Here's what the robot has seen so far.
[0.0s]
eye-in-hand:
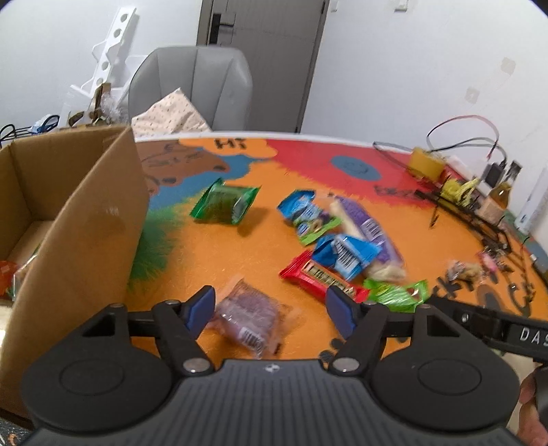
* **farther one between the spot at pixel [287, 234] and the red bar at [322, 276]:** The spot at pixel [287, 234]
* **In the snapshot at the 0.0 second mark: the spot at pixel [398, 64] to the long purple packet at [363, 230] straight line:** 112.4 cm
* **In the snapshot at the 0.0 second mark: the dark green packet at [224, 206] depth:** 24.1 cm
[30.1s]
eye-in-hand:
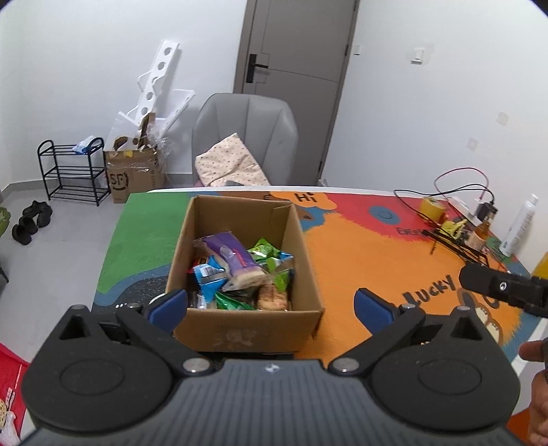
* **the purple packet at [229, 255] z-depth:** 31.2 cm
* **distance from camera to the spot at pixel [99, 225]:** 148.3 cm
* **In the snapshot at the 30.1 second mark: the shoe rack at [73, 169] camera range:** 168.6 cm
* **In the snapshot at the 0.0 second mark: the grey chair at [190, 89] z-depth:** 84.7 cm
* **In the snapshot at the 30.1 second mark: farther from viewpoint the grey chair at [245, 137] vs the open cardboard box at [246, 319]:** The grey chair
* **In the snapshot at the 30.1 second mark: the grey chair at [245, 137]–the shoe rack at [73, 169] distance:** 169.6 cm
